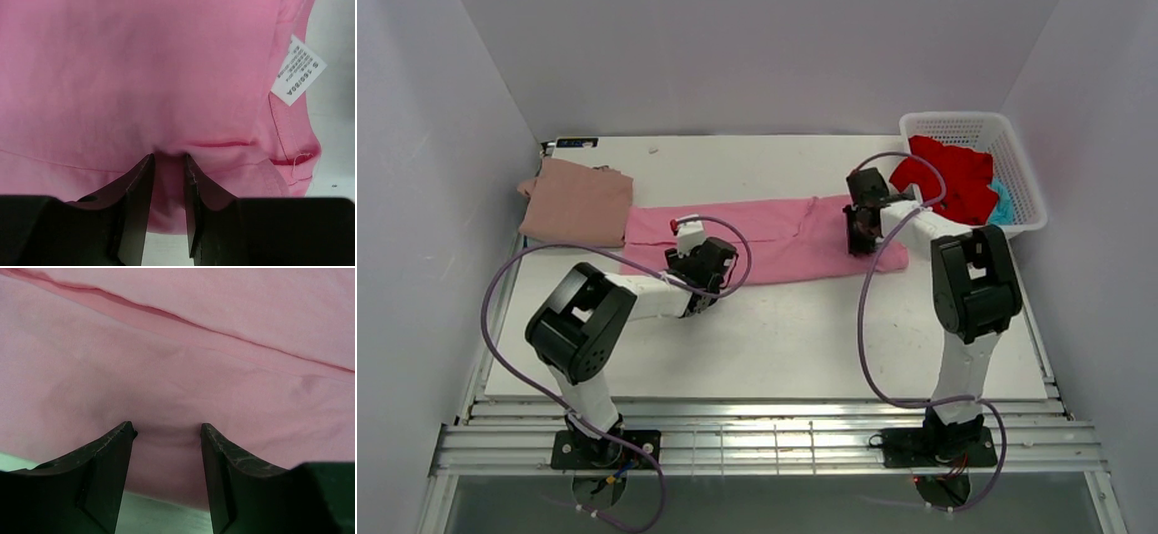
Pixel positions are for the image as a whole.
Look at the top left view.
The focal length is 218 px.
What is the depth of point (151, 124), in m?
0.138
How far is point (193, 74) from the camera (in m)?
0.129
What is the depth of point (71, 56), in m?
0.123
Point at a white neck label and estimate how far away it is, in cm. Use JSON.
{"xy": [298, 69], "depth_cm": 13.2}
